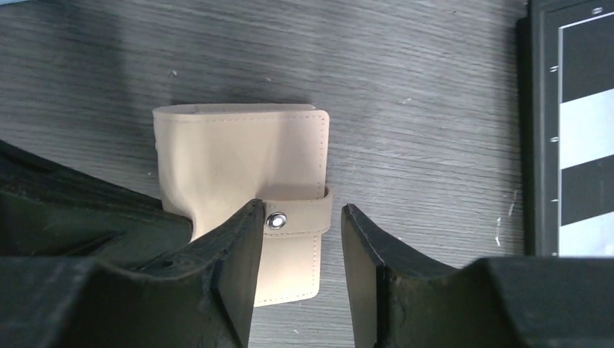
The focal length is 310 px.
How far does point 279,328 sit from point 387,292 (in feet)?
0.503

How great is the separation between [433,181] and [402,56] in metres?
0.072

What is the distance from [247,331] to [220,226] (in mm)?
42

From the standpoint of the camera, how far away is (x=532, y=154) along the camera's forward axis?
0.164 m

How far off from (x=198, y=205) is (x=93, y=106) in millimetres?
71

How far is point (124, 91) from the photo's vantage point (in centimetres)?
14.8

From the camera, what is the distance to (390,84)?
16.2cm

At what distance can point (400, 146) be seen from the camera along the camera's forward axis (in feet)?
0.566

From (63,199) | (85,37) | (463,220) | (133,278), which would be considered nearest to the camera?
(133,278)

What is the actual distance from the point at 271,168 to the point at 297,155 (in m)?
0.014

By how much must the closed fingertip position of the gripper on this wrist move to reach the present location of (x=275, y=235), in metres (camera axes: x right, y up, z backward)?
(-0.013, -0.013, -0.004)

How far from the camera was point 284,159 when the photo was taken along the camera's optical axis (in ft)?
0.467

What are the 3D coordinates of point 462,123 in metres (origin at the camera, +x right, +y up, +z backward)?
(0.085, 0.029, -0.173)

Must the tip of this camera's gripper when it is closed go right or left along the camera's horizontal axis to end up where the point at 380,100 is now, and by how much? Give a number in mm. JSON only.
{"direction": "right", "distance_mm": 41}

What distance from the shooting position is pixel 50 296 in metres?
0.032

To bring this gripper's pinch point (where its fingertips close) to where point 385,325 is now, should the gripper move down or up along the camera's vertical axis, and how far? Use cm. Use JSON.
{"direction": "down", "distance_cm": 1.7}

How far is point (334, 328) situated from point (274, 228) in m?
0.098

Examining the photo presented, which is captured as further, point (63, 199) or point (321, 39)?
point (321, 39)

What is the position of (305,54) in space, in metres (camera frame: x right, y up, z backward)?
(-0.001, 0.059, -0.153)

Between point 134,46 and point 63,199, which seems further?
point 134,46

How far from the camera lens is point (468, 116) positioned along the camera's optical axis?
6.77 inches

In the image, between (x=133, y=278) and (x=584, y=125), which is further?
(x=584, y=125)

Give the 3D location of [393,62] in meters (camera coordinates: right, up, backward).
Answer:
(0.043, 0.057, -0.159)

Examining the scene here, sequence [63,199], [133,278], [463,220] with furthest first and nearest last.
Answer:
[463,220]
[63,199]
[133,278]

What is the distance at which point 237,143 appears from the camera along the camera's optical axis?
0.135 meters

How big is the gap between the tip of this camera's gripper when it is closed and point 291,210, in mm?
5

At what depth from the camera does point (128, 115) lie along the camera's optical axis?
15.2 cm
